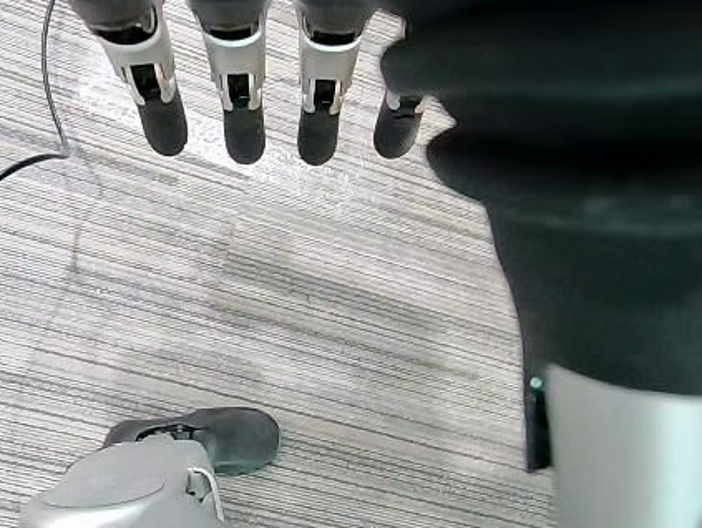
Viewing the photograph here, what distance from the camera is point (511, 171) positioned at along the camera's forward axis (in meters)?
0.056

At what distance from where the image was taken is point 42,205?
0.540m

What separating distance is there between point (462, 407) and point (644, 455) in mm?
623

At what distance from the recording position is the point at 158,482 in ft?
0.720

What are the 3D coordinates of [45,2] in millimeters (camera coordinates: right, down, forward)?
(-382, -327, 574)

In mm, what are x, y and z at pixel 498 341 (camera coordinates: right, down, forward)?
(190, 100, 687)

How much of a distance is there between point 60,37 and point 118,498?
23.13 inches

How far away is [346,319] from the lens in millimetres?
628

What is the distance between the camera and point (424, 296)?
26.14 inches

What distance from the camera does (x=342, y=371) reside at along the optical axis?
24.30 inches

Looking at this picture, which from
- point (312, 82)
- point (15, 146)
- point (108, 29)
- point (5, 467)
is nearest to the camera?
point (108, 29)

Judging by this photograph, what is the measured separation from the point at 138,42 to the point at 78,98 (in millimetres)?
545

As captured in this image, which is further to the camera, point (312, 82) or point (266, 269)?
point (266, 269)

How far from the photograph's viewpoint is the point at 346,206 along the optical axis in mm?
651

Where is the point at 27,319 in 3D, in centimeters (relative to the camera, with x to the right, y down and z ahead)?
(-35.5, 6.2, 51.9)

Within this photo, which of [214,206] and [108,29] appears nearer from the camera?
[108,29]

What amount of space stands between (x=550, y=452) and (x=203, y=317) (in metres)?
0.539

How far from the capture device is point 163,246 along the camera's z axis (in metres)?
0.574

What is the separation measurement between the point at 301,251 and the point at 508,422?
0.339 metres

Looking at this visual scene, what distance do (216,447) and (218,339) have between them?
117 mm

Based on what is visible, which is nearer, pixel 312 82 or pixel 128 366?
pixel 312 82

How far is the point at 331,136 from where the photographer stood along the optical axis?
0.186 m

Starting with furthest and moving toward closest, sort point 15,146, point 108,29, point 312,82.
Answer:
point 15,146 > point 312,82 > point 108,29
